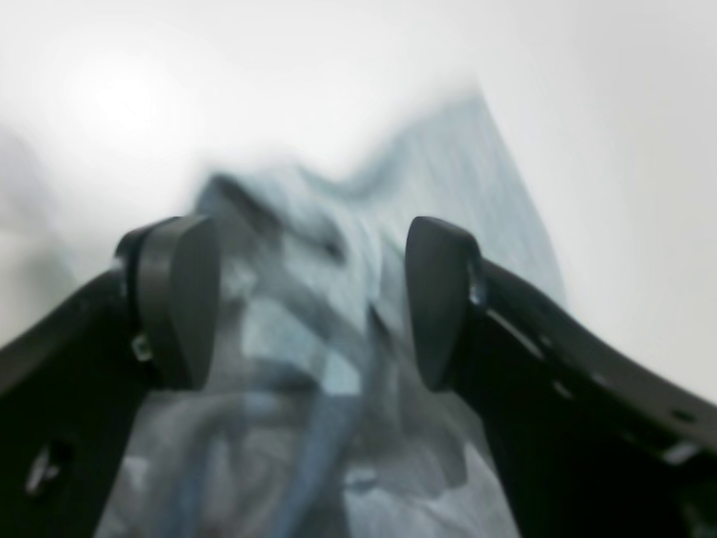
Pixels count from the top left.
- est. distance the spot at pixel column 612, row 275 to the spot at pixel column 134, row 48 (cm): 27
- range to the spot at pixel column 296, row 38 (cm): 20
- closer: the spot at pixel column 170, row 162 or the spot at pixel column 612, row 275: spot at pixel column 170, row 162
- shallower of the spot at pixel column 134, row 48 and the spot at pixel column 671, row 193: spot at pixel column 134, row 48
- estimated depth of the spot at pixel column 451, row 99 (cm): 21
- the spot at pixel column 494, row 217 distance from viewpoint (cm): 22
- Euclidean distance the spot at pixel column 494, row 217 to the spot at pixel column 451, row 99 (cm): 7
